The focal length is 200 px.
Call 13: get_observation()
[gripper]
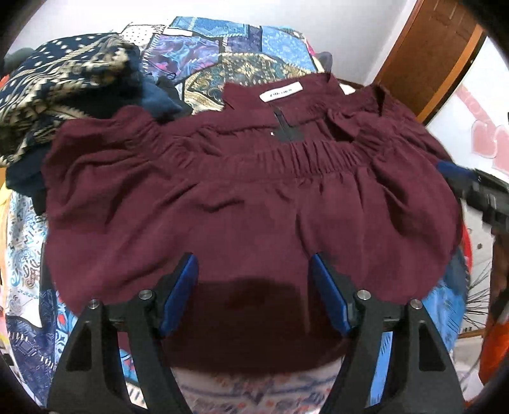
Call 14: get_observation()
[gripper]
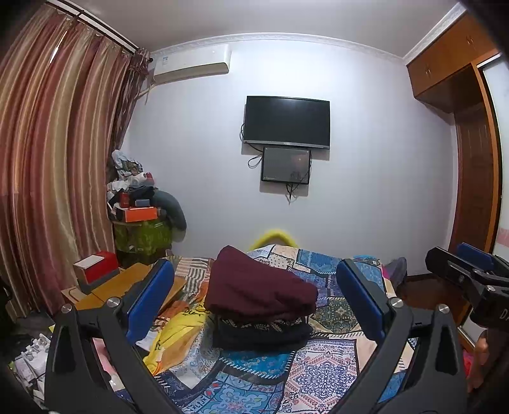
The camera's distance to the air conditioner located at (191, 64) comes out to 1439 millimeters.
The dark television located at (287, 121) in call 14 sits 1505 millimeters from the camera.
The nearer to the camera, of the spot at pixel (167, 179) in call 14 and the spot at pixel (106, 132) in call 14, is the spot at pixel (106, 132) in call 14.
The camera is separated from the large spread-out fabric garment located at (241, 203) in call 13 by 142 millimeters.
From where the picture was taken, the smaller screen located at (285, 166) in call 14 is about 1551 millimeters away.
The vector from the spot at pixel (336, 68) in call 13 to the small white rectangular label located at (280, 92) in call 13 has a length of 1841 millimeters.
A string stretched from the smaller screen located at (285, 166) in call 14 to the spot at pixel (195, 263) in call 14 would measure 1011 millimeters.
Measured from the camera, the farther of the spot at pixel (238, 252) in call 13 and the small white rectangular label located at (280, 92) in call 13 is the small white rectangular label located at (280, 92) in call 13.
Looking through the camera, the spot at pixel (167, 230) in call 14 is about 1707 millimeters away.
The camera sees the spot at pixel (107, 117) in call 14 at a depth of 1240 millimeters.
